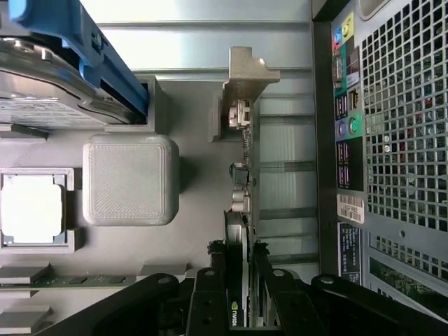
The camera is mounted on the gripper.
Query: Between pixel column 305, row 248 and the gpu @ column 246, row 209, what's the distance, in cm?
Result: 10.7 cm
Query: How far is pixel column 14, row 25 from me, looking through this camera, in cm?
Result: 7.2 cm
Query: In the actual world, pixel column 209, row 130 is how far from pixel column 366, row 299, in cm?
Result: 16.0 cm
